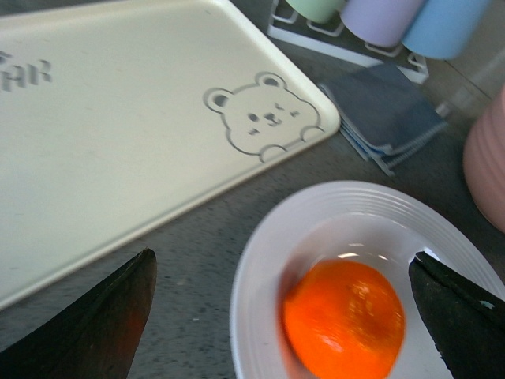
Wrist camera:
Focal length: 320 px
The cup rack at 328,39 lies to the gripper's right.
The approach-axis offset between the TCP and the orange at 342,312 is 1.6 inches.
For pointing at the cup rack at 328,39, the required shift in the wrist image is up.
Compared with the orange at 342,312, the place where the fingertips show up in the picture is higher.
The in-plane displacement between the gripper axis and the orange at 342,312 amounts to 1.6 inches to the right and 2.9 inches down.
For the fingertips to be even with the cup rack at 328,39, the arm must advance 15.2 inches.
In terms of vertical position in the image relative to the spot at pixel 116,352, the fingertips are further up.
